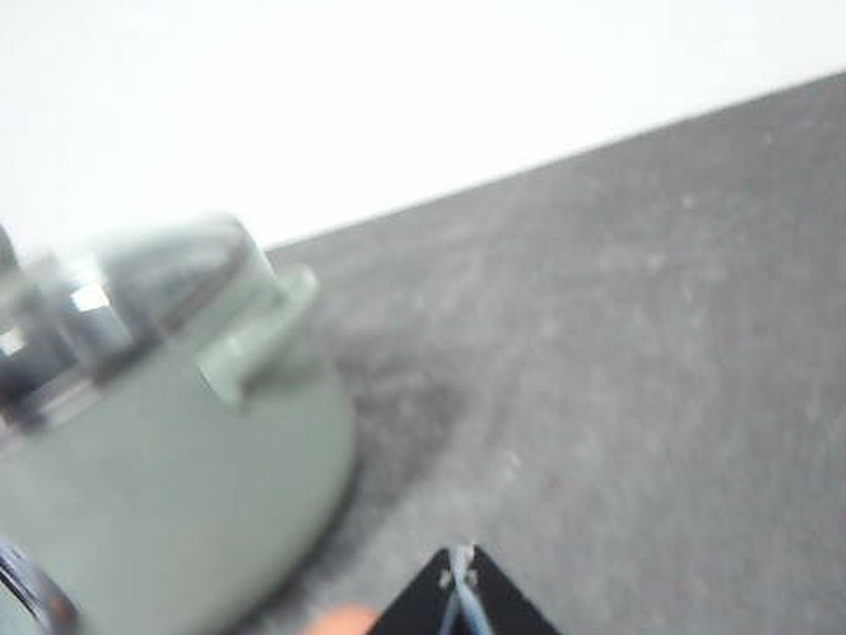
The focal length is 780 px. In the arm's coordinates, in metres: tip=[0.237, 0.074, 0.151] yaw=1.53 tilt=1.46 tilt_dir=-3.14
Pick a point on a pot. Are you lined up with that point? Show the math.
Pot: at (117, 505)
Going straight down, the gripper lands: below the image
Error right in the image ≈ -0.151 m
Error up in the image ≈ 0.144 m
Image right, in the arm's axes = (cos(yaw), sin(yaw)) = (cos(1.53), sin(1.53)) = (0.041, 0.999)
Image up, in the arm's axes = (-sin(yaw), cos(yaw)) = (-0.999, 0.041)
Move = error right × image right + error up × image up = -0.151 × (0.041, 0.999) + 0.144 × (-0.999, 0.041) = (-0.150, -0.145) m
New position = tip + move = (0.237, 0.074) + (-0.150, -0.145) = (0.087, -0.071) m
Length of the move = √((-0.150)² + (-0.145)²) = 0.209 m
Lined up (within 0.02 m)? 0.209 ≥ 0.02, so no
